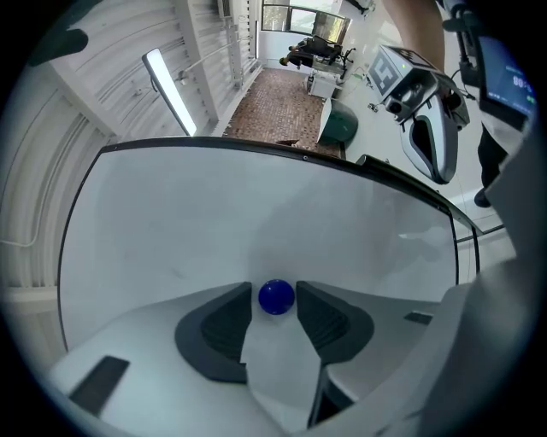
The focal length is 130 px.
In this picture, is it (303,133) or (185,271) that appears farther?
(303,133)

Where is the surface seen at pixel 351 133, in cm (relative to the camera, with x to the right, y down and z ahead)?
(170.4, -182.4, 227.5)

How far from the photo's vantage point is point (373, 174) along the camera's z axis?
15.3cm

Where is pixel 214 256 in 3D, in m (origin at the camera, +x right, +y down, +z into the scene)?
(-0.056, 0.038, 0.113)

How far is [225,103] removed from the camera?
8.726 ft

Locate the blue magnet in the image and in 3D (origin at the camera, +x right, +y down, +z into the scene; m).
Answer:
(276, 297), at (0.002, 0.066, 0.095)

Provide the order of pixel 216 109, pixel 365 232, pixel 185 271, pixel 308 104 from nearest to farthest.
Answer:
pixel 185 271, pixel 365 232, pixel 216 109, pixel 308 104

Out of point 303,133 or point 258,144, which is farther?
point 303,133

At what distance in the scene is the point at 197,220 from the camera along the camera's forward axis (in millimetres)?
122

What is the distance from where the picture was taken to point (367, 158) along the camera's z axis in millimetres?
152

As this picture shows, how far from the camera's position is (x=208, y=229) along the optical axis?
0.120 m

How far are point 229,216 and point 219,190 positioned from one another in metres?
0.033

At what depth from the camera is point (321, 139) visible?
2.570 meters

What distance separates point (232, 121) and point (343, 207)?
3614 mm

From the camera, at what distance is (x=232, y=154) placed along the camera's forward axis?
148 millimetres

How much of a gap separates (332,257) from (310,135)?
11.235ft

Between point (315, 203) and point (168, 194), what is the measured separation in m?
0.175

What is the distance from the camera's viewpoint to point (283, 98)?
302.5 cm
